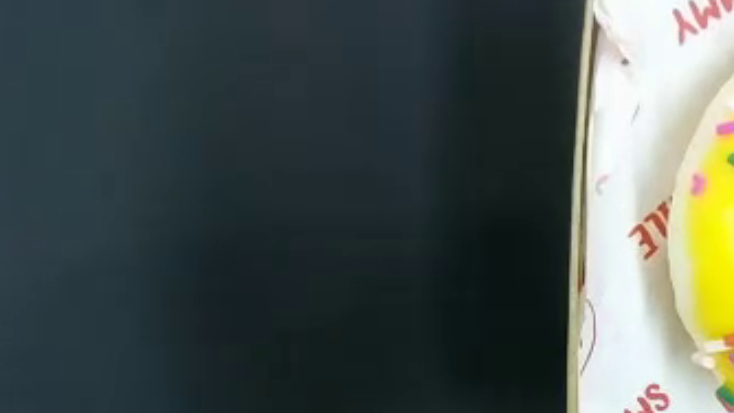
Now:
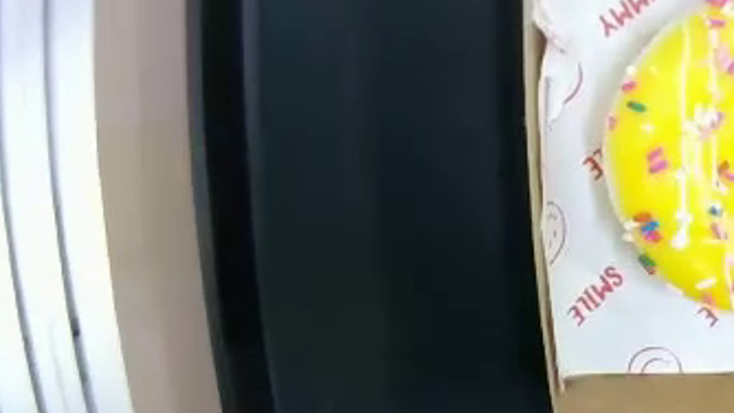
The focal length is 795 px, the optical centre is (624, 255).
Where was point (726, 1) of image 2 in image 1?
moved
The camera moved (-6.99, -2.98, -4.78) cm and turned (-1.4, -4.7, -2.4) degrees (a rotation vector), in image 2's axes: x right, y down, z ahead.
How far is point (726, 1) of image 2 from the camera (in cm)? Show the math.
Match in image 1: it moved, so can't triangulate
Estimated depth: about 20.5 cm
